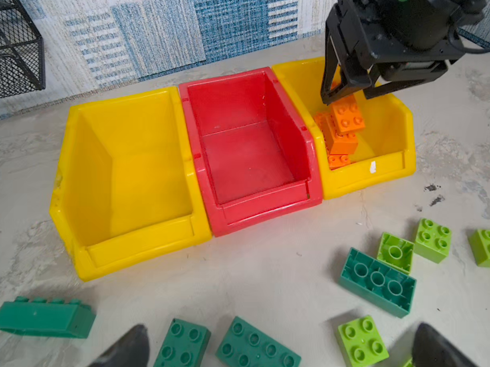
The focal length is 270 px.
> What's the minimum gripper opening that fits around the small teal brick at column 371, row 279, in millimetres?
Roughly 37 millimetres.
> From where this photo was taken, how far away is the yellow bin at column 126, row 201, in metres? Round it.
Roughly 0.32 metres.
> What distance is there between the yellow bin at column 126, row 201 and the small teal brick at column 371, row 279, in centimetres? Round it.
Roughly 29 centimetres.
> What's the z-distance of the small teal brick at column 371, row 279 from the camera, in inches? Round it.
Roughly 10 inches.
